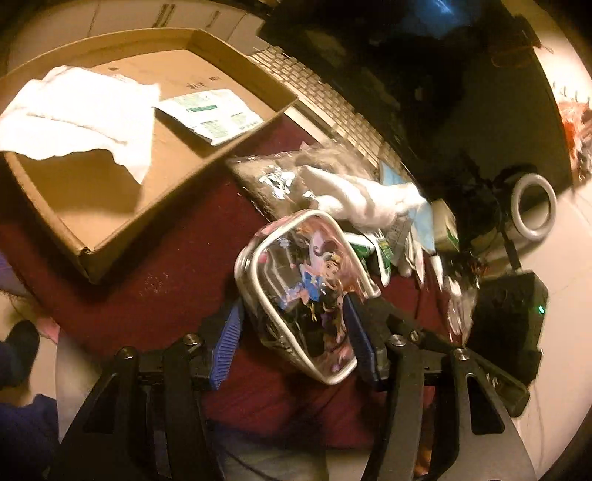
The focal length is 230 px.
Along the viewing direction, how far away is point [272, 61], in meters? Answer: Point [272, 61] lies at roughly 0.276 m from the camera.
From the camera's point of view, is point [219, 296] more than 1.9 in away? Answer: yes
